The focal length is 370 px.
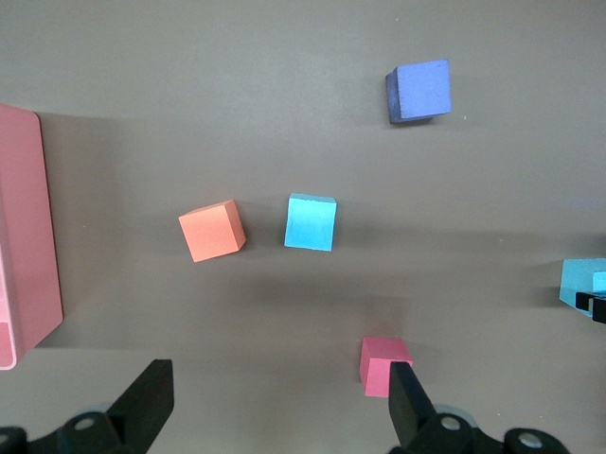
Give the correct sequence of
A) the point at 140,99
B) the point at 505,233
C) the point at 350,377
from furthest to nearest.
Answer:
the point at 350,377 > the point at 505,233 > the point at 140,99

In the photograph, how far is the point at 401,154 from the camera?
0.49 metres

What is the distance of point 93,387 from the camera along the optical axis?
22.24 inches

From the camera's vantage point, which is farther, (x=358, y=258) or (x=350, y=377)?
(x=350, y=377)

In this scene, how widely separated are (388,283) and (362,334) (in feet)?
0.29

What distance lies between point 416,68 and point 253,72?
20.1cm

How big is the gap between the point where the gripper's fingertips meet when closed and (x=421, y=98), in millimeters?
363

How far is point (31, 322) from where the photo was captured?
0.47 m

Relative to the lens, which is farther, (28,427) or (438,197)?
(28,427)

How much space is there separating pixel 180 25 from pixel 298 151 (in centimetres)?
21.5

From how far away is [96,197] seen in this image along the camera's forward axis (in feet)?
1.65

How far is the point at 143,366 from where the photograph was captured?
21.94 inches

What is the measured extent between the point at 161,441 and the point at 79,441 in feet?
1.94

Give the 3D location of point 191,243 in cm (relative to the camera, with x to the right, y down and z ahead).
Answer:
(-14.1, 1.5, 45.2)

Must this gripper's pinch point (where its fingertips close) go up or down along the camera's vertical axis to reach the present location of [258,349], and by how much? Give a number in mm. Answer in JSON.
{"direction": "down", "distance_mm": 116}

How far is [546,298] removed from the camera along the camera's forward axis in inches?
21.06

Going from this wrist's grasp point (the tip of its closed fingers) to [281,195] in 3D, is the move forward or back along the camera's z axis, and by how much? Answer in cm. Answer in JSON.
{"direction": "forward", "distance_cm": 33.8}

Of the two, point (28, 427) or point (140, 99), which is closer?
point (140, 99)

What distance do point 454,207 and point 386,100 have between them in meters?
0.17

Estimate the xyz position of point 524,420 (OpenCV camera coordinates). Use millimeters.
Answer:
(347, 301, 578)

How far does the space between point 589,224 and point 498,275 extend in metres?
0.14

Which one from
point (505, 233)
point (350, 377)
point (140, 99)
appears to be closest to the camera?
point (140, 99)

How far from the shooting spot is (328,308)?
538 millimetres

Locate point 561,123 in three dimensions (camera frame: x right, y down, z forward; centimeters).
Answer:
(33.8, -14.3, 48.2)

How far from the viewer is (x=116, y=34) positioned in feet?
1.50

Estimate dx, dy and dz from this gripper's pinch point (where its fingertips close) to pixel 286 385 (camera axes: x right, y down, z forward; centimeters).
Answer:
(-2.0, 17.6, 40.0)

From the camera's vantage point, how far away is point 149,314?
0.54m
